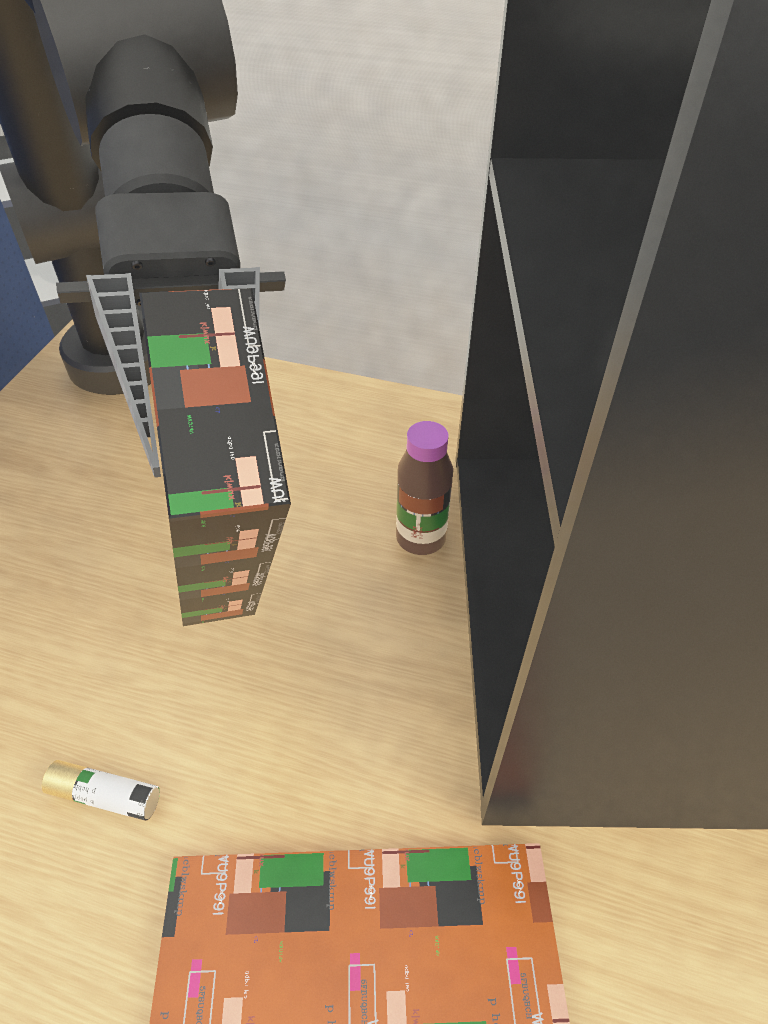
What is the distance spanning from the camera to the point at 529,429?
638 millimetres

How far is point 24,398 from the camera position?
735mm

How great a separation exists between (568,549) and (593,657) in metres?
0.076

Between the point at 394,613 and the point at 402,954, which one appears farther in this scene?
the point at 394,613

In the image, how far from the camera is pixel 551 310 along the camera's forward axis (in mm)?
356

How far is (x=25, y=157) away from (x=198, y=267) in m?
0.309

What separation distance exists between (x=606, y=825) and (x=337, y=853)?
0.169 metres

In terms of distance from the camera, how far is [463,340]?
1080 millimetres

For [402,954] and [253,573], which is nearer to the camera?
[253,573]

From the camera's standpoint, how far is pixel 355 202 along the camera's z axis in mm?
972

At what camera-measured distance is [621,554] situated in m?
0.257

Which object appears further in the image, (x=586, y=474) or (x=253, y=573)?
(x=253, y=573)

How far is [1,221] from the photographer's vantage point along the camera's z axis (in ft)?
2.477

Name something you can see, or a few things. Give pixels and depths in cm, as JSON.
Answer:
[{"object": "battery", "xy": [101, 789], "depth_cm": 45.9}, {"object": "bottle", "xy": [424, 489], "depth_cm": 54.8}]

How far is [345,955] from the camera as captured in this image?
0.405 meters

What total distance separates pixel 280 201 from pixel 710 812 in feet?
2.914

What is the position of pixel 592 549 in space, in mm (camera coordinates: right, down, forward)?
(72, 13, 255)

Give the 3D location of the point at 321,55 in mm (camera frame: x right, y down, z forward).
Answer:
(-72, -526, 852)
